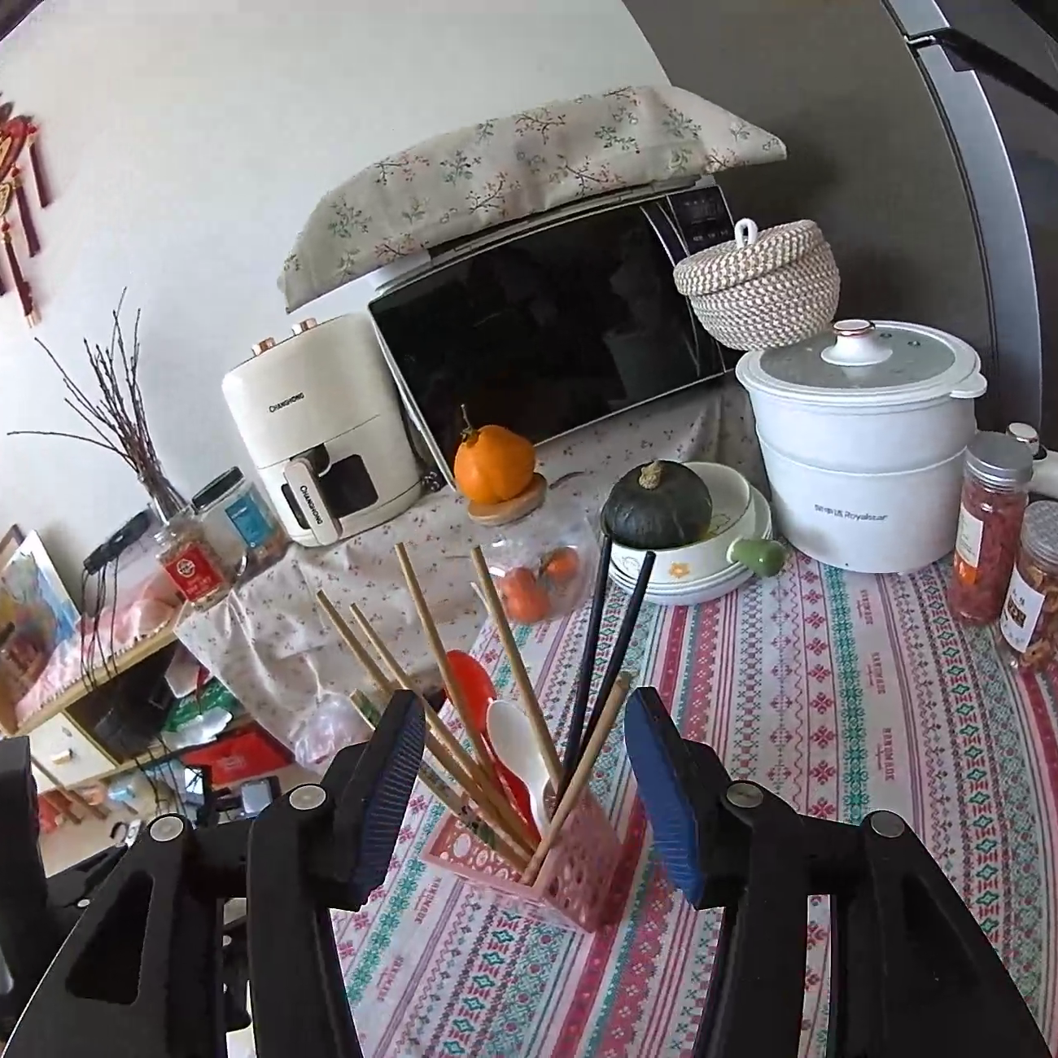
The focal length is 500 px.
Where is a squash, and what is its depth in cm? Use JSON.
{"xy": [657, 509], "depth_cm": 42.4}
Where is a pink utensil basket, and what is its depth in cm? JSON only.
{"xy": [571, 890], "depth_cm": 23.3}
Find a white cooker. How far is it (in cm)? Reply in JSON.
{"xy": [865, 420], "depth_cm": 28.7}
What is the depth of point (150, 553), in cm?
86.5
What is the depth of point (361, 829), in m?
0.07
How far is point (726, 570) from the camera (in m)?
0.41
